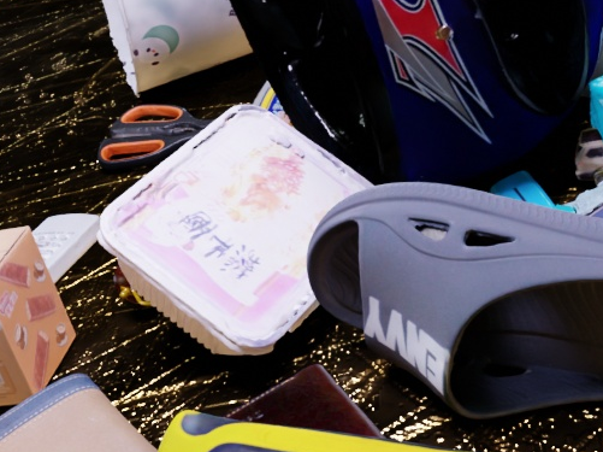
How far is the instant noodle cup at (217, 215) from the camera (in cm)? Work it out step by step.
Edge pixels: (303, 134), (167, 317)
True span ≈ 15.0 cm
Apparent span = √((303 - 167)² + (317 - 134)²) = 228 px
Focal length ≈ 1100 px
Depth = focal length × true span / apparent span = 1100 × 15.0 / 228 = 72.4 cm
